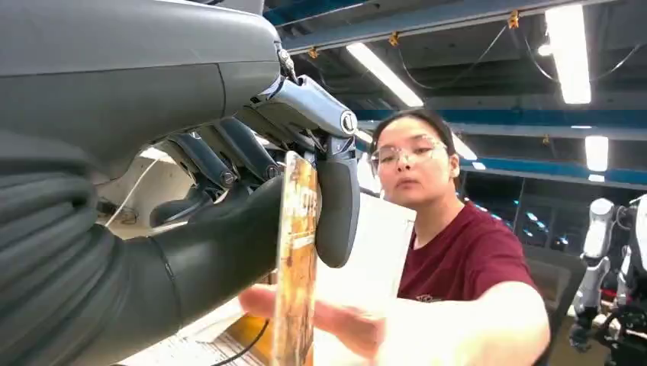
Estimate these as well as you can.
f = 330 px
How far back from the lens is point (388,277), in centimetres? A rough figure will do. approx. 50cm
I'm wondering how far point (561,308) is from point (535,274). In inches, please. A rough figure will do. approx. 4in
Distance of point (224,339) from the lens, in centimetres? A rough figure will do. approx. 45cm
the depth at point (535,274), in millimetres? approx. 811mm
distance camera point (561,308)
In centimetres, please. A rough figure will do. approx. 72cm
